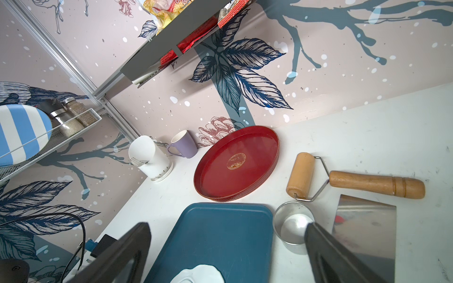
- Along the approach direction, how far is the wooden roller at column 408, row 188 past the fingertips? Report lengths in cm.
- About 11.8 centimeters
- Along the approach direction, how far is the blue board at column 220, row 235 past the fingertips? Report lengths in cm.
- About 16.2 centimeters
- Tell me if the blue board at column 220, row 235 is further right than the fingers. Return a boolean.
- False
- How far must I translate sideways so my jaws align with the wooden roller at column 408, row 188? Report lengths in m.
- 0.263 meters to the right
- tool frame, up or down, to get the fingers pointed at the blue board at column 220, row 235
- Down
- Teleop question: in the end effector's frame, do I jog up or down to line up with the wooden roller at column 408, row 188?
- Down
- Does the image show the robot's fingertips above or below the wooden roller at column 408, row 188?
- Below
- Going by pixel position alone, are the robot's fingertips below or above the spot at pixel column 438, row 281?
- Above
